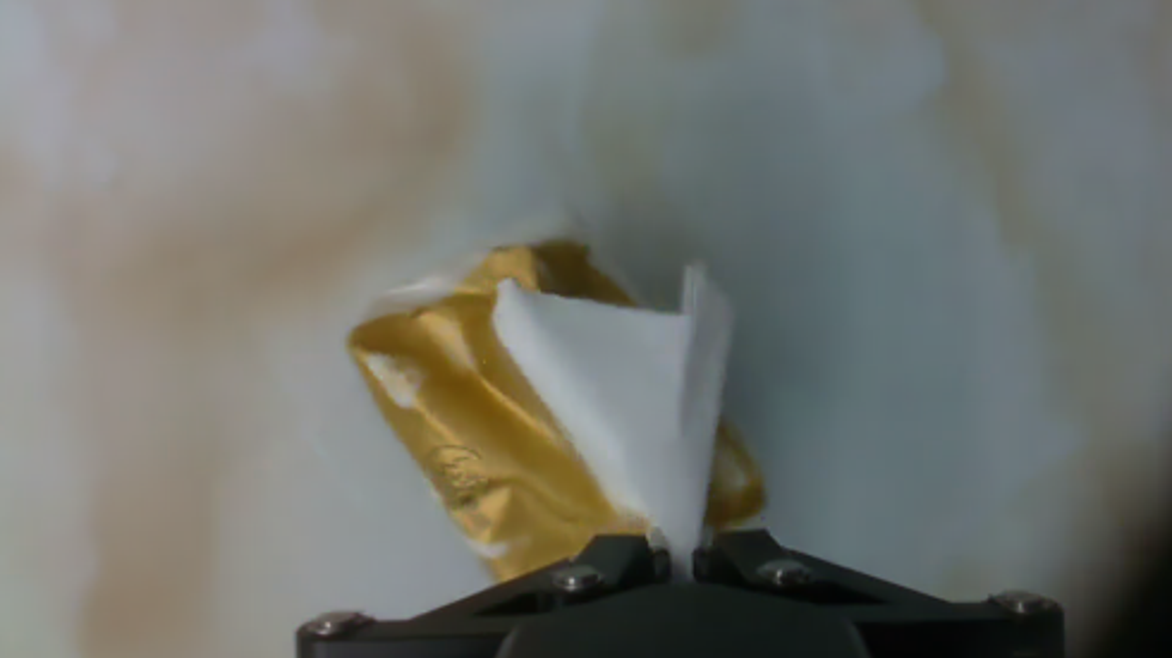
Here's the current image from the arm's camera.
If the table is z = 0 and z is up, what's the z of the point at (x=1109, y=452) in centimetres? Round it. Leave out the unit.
0
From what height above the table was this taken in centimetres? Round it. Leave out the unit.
44
